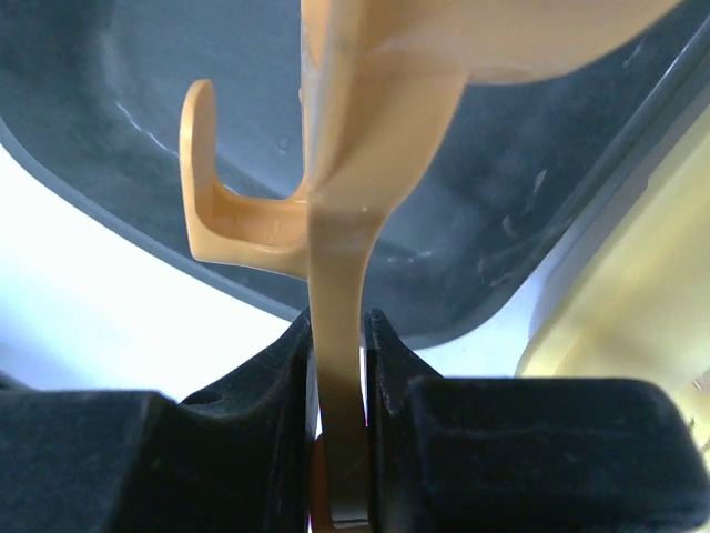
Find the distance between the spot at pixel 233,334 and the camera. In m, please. Its depth is about 0.28 metres.
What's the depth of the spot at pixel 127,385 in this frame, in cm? About 31 centimetres.
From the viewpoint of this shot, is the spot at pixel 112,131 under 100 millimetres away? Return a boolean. False
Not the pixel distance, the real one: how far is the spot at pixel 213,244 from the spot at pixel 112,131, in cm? 16 centimetres
